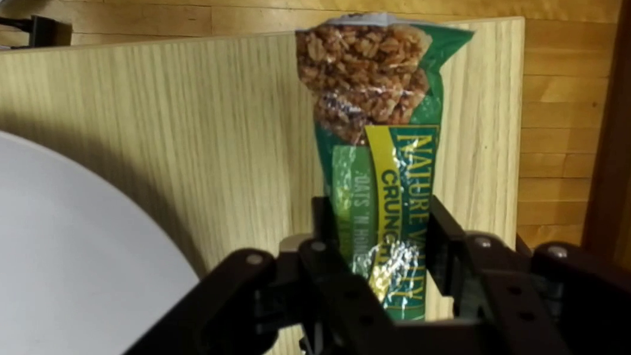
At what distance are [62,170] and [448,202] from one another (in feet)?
0.609

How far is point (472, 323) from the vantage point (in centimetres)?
9.6

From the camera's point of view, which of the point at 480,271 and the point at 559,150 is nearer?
the point at 480,271

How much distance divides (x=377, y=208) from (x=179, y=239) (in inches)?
4.39

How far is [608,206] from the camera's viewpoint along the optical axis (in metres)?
1.010

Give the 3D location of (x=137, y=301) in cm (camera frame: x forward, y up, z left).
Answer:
(21.1, -6.1, 8.8)

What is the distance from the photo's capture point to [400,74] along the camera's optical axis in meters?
0.138

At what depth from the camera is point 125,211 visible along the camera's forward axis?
0.192 m

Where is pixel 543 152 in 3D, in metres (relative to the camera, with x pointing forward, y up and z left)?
(1.041, 0.059, -0.532)

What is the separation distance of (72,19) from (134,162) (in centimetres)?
78.9

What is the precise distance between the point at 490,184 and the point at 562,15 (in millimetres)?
933

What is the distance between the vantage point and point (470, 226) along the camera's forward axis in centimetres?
23.5

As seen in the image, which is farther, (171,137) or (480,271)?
(171,137)

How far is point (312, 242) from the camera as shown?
0.423 feet

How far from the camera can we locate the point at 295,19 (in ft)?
2.906

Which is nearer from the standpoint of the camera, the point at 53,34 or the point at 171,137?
the point at 171,137

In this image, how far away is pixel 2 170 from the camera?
0.608 ft

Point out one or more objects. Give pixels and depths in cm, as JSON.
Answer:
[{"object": "pale wood-grain table", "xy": [233, 122], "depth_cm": 20.3}]
